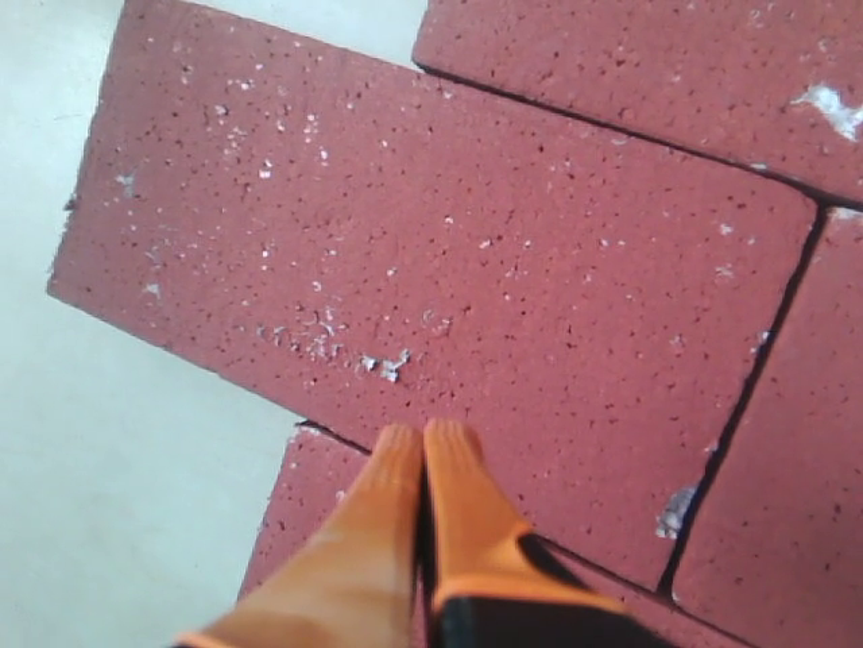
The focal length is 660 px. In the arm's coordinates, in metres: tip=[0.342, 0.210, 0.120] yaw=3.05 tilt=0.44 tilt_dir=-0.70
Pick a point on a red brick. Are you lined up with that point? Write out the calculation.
Red brick: pixel (771, 567)
Where the gripper would land: (527, 374)
Gap right in the image ≈ 0.067 m
Gap up in the image ≈ -0.046 m
Image right, in the arm's axes = (cos(yaw), sin(yaw)) = (cos(3.05), sin(3.05)) = (-0.996, 0.091)
Image up, in the arm's axes = (-sin(yaw), cos(yaw)) = (-0.091, -0.996)
Move = gap right × image right + gap up × image up = 0.067 × (-0.996, 0.091) + (-0.046) × (-0.091, -0.996) = (-0.063, 0.052) m
Goal = tip + move = (0.342, 0.210) + (-0.063, 0.052) = (0.279, 0.262) m
Distance to move = √((-0.063)² + 0.052²) = 0.082 m
Lined up (within 0.02 m)? 0.082 ≥ 0.02, so no
